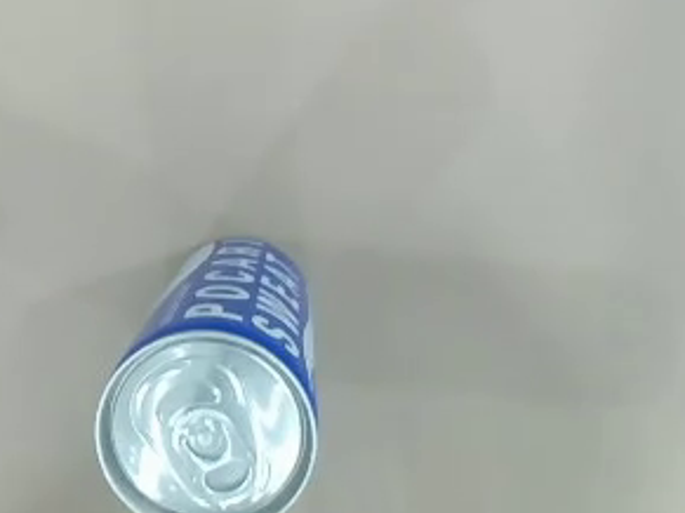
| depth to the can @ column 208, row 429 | 19.4 cm |
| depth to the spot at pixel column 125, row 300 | 31.6 cm |
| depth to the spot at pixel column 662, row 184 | 31.9 cm |
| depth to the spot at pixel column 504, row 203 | 31.7 cm |
